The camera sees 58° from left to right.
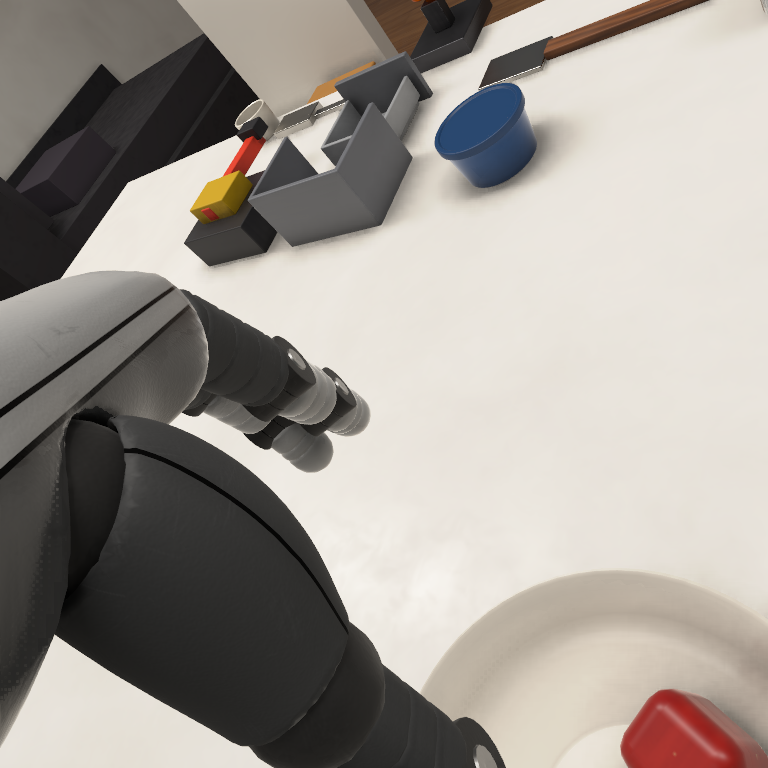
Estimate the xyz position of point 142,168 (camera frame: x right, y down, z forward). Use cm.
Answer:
(-98.8, -88.2, 285.3)

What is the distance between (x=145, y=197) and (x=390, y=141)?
827 mm

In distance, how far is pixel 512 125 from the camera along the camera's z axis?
0.701 m

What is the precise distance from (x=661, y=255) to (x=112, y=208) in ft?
4.524

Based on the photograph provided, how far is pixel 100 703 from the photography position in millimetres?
652

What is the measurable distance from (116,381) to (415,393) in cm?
55.0

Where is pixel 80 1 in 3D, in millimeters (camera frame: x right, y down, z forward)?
(-1588, -2002, 3649)

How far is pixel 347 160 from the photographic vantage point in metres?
0.808

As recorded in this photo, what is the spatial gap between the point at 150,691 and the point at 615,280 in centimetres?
55.0

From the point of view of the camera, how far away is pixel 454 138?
743mm

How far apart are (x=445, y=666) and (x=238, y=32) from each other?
6.493 ft

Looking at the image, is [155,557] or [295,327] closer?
[155,557]

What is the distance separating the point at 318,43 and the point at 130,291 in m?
2.002

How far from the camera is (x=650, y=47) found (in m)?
0.733

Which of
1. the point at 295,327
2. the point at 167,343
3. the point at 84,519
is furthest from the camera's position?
the point at 295,327

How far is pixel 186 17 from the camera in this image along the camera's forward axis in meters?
4.134

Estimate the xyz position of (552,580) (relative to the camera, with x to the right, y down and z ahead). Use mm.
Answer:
(96, 112, 397)

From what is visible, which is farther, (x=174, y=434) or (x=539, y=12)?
(x=539, y=12)

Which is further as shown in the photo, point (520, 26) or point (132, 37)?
point (132, 37)

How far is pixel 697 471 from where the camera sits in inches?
17.45

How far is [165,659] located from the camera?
0.272ft

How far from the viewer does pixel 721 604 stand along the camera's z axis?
0.342 metres

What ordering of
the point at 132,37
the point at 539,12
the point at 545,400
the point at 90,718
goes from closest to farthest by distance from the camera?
the point at 545,400
the point at 90,718
the point at 539,12
the point at 132,37
